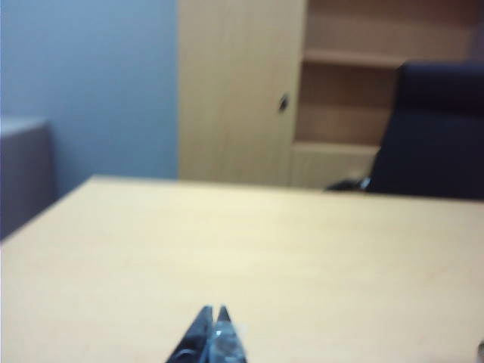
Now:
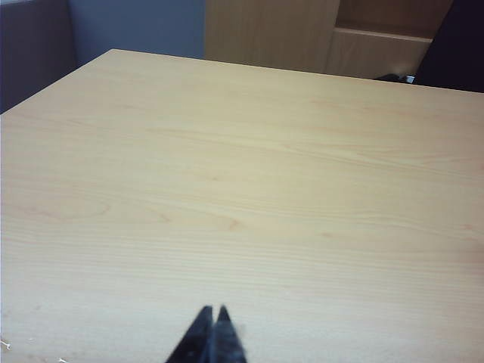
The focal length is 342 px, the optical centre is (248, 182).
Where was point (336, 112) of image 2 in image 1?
[299, 231]
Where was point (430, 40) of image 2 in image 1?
[376, 150]
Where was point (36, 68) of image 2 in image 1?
[14, 194]
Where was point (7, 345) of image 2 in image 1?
out of view
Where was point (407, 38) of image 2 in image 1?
[356, 150]
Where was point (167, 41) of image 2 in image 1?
[143, 160]
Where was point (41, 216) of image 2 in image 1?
out of view
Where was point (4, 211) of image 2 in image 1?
out of view
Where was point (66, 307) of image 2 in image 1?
out of view
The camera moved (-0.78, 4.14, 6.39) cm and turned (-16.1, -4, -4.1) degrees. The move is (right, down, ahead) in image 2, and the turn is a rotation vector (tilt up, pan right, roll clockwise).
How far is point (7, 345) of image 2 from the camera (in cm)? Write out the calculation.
In image 1: out of view, so can't triangulate
Depth: about 22.3 cm
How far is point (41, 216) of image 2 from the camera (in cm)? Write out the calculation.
In image 1: out of view, so can't triangulate
Depth: about 32.9 cm
